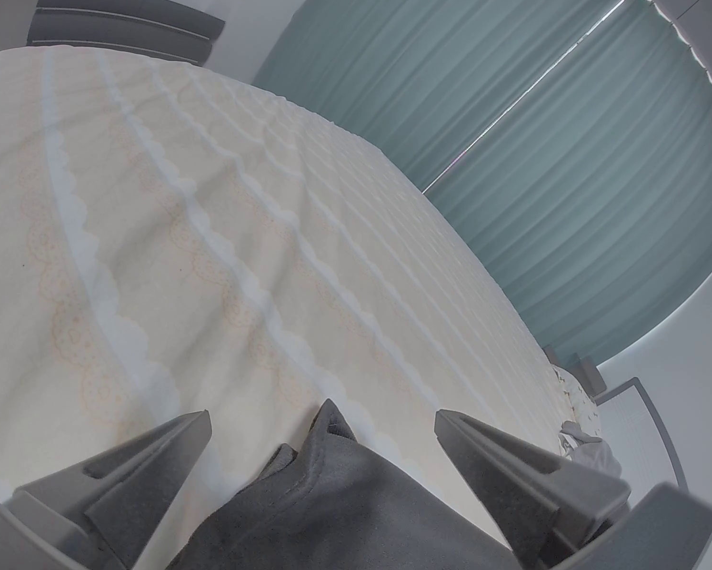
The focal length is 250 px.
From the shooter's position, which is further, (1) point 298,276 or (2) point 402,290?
(2) point 402,290

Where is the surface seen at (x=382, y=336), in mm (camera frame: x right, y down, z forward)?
(22, 43, 207)

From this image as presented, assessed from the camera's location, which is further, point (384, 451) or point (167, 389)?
point (384, 451)

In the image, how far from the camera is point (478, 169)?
4.290ft

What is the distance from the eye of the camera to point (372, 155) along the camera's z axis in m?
0.866

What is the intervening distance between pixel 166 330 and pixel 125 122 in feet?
0.672

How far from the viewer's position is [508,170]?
4.095 feet

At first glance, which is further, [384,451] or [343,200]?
[343,200]

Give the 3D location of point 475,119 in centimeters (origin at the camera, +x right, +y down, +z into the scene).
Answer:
(70.0, -93.2, 121.1)

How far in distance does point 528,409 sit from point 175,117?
0.719m

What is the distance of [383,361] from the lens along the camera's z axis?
0.616 ft

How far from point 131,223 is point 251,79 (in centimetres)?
228.4

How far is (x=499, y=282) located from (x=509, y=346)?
1.081 meters

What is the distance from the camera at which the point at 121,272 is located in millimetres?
86

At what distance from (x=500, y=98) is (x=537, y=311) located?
4.251 ft

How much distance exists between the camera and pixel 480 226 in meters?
1.420

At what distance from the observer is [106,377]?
61 mm

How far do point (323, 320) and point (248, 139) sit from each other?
254mm

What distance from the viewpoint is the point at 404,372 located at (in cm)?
19.8

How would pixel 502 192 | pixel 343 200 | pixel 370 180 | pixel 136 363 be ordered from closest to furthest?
1. pixel 136 363
2. pixel 343 200
3. pixel 370 180
4. pixel 502 192

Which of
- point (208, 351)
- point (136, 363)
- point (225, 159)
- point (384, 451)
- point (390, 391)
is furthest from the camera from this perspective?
point (225, 159)

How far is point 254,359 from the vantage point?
0.115 metres

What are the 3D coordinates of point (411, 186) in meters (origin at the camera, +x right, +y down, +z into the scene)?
(0.242, -0.419, 1.025)
